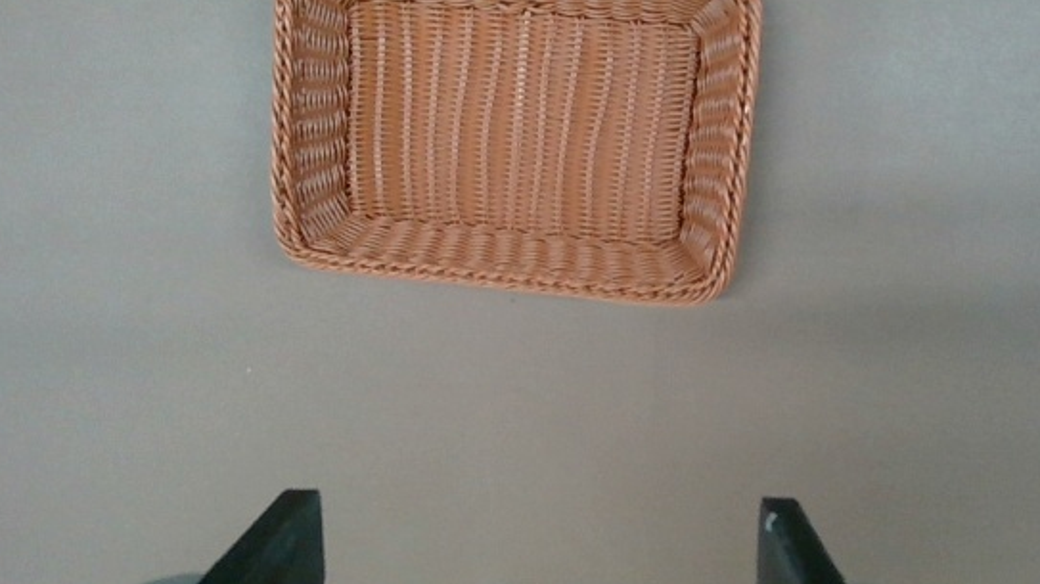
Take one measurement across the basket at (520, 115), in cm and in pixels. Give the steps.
Actual span: about 34.6 cm
Edges: (275, 92), (748, 139)
Apparent span = sqrt((748 - 275)^2 + (139 - 92)^2) = 475 px
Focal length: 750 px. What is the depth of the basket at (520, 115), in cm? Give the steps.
Distance = focal length * actual span / apparent span = 750 * 34.6 / 475 = 54.6 cm
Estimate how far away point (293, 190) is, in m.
0.559
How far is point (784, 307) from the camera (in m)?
0.615
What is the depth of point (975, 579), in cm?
64.9
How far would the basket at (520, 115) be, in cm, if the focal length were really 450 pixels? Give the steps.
Distance = focal length * actual span / apparent span = 450 * 34.6 / 475 = 32.8 cm
